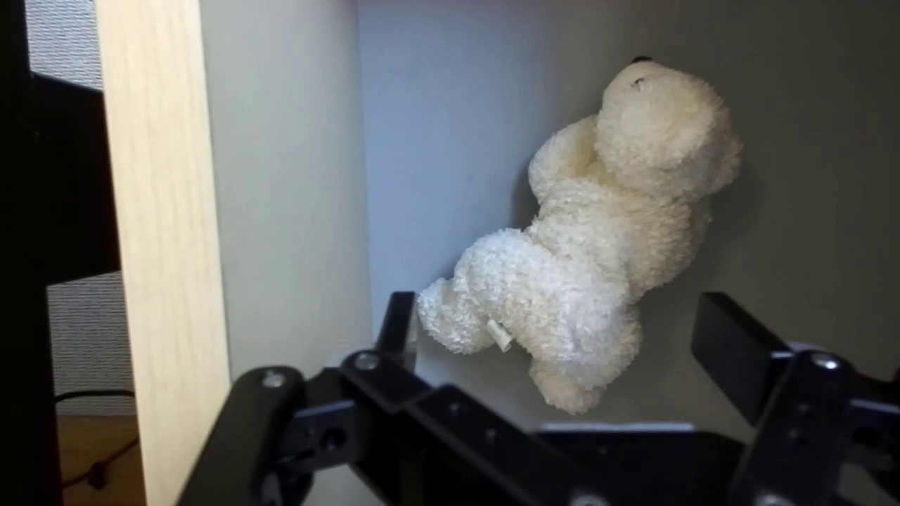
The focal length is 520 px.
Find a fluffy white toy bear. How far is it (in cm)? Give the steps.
Pixel: (629, 169)
Edges: (515, 340), (715, 92)
Span in pixels = √((715 - 515)² + (340 - 92)²) = 319 px
Real span ≈ 14.6 cm
Distance from the camera = focal length · real span / span in pixels = 520 · 14.6 / 319 = 23.8 cm
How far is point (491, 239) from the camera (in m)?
0.275
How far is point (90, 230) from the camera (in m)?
0.281
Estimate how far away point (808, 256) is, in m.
0.307
